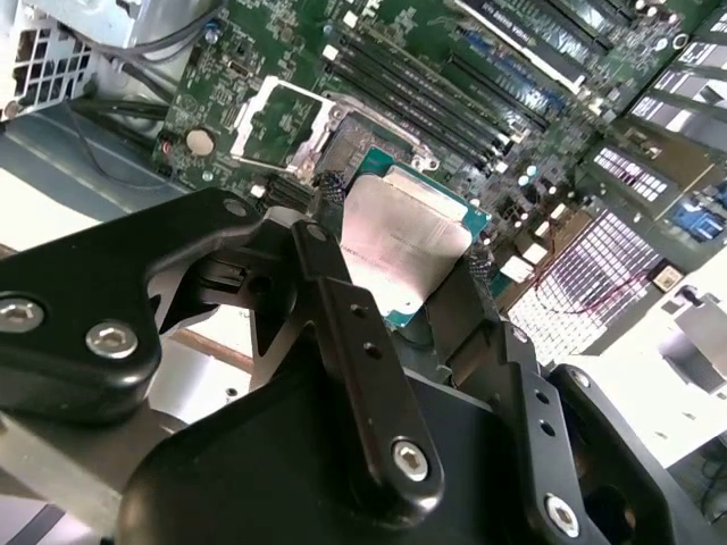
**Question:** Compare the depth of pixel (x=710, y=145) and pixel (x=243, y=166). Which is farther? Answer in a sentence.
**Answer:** Comparing pixel (x=710, y=145) with pixel (x=243, y=166), the object at greater depth is pixel (x=243, y=166).

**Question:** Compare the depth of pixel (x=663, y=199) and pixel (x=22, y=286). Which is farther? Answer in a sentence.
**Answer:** Comparing pixel (x=663, y=199) with pixel (x=22, y=286), the object at greater depth is pixel (x=663, y=199).

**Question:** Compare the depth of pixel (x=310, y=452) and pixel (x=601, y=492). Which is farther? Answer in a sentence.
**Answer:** Comparing pixel (x=310, y=452) with pixel (x=601, y=492), the object at greater depth is pixel (x=601, y=492).

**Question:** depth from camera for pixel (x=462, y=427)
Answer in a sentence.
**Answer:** The z-distance from the camera to pixel (x=462, y=427) is 8.2 centimetres.

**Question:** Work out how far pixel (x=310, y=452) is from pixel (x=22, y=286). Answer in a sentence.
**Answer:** From pixel (x=310, y=452) to pixel (x=22, y=286) it is 4.7 centimetres.

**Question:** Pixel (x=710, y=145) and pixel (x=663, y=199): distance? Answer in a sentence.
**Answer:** From pixel (x=710, y=145) to pixel (x=663, y=199) it is 3.6 centimetres.

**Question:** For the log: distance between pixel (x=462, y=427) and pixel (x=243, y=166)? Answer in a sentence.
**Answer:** The straight-line distance between pixel (x=462, y=427) and pixel (x=243, y=166) is 31.3 centimetres.

